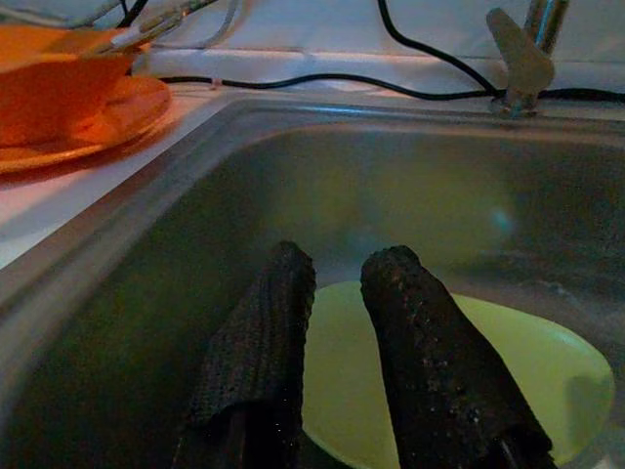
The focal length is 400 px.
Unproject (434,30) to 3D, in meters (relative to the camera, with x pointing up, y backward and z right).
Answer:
(0.179, -0.344, 0.110)

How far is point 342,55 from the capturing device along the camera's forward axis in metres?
0.37

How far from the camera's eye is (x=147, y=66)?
0.41 m

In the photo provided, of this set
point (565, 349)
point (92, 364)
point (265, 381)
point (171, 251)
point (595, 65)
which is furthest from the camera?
point (595, 65)

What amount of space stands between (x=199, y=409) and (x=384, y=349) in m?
0.04

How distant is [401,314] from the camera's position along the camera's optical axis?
75mm

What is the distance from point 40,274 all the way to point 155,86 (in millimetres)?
202

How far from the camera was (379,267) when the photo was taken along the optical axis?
0.291 feet

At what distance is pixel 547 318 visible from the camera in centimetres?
34.7

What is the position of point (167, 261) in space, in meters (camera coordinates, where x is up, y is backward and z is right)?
(-0.015, -0.194, -0.072)

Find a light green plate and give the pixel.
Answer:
(527, 371)

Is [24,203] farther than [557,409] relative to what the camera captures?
No

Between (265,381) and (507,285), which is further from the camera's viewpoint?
(507,285)

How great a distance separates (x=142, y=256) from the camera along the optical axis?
178 millimetres

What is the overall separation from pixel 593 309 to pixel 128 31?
1.408ft

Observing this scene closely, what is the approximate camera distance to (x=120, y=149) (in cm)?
26.3

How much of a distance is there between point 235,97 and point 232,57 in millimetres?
55

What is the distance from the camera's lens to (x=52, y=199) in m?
0.20
